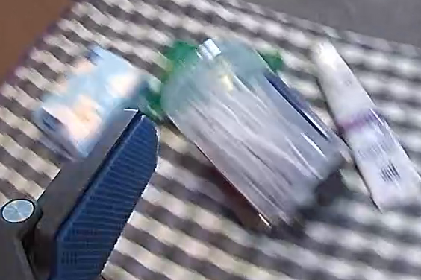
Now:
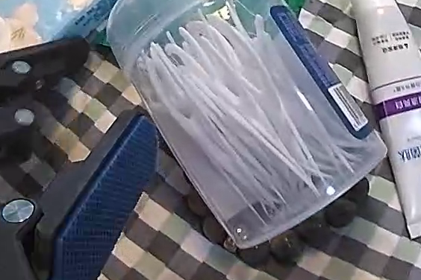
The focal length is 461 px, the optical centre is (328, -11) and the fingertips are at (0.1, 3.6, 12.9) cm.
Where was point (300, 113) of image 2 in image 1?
[295, 137]
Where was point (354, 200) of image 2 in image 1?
[333, 187]
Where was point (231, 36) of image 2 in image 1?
[243, 96]
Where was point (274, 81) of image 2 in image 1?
[276, 119]
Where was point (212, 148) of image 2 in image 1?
[243, 164]
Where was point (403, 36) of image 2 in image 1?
[350, 81]
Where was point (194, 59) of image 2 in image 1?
[222, 112]
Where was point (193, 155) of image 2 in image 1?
[232, 171]
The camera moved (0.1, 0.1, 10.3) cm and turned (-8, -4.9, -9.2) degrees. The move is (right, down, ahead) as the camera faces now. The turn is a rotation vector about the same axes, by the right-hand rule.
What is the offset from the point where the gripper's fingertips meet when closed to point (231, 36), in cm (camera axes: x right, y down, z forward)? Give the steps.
Same point in image 1: (243, 96)
Lens distortion: small
Corrected for the turn = (243, 96) rotated by (8, 4.9, 9.2) degrees = (274, 18)
Disparity in x = 274 - 231 = 43 px
Pixels from centre = 274 - 328 = -54 px
Depth = (focal length × move right - pixels from centre × move ahead) / disparity = (461 × 0.1 - (-54) × 10.3) / 43 = (46.1 - (-556.2)) / 43 = 602.3 / 43 = 14.0 cm
Right of the camera = (x - centre x) × depth / focal length = (231 - 328) × 14.0 / 461 = -2.9 cm
Down from the camera = (y - centre y) × depth / focal length = (36 - (-11)) × 14.0 / 461 = 1.4 cm
From the fingertips = (right, down, depth) - fingertips = (-2.9, 1.4, 14.0) - (0.1, 3.6, 12.9) = (-3.0, -2.2, 1.1) cm
Between the fingers? no
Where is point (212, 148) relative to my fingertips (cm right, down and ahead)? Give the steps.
Same point in image 1: (243, 164)
Lens distortion: noticeable, but triangulation still works here
Corrected for the turn = (243, 164) rotated by (8, 4.9, 9.2) degrees = (265, 80)
Disparity in y = 80 - 148 = -68 px
Pixels from centre = 80 - (-11) = 91 px
Depth = (focal length × move down - pixels from centre × move ahead) / disparity = (461 × 0.1 - 91 × 10.3) / (-68) = (46.1 - 937.3) / (-68) = -891.2 / (-68) = 13.1 cm
Right of the camera ≈ -3.5 cm
Down from the camera ≈ 4.8 cm
From the fingertips = (right, down, depth) - fingertips = (-3.5, 4.8, 13.1) - (0.1, 3.6, 12.9) = (-3.6, 1.2, 0.2) cm
Between the fingers? maybe
